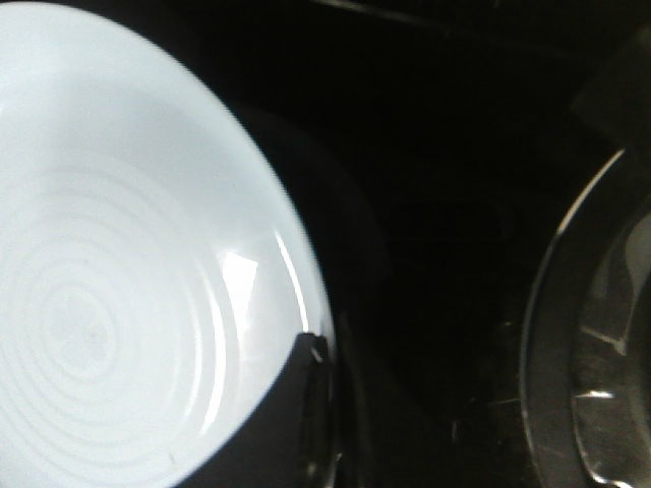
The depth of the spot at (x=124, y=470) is 14.2 cm.
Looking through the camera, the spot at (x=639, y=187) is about 13.2 cm away.
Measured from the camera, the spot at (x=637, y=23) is 14.0 cm away.
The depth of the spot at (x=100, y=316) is 14.2 cm.
